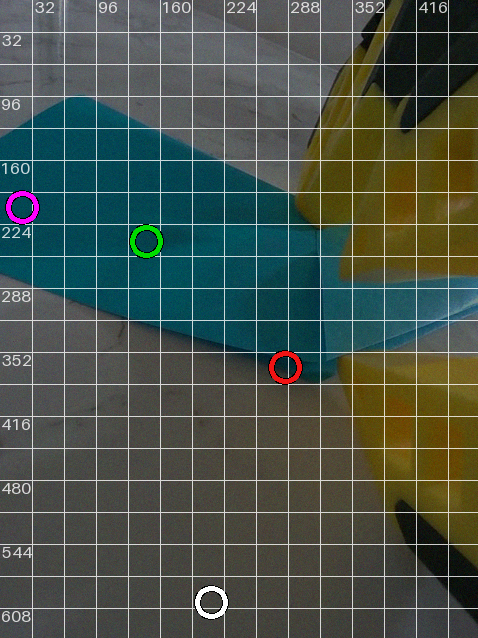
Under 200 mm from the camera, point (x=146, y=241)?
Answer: Yes.
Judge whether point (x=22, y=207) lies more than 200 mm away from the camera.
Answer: No.
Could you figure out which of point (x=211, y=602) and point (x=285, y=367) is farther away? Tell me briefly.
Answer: The farther one is point (x=285, y=367).
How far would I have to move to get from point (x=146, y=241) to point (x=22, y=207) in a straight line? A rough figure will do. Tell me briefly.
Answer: Approximately 31 mm.
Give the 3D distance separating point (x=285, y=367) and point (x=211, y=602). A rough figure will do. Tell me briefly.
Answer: Looks like 47 mm.
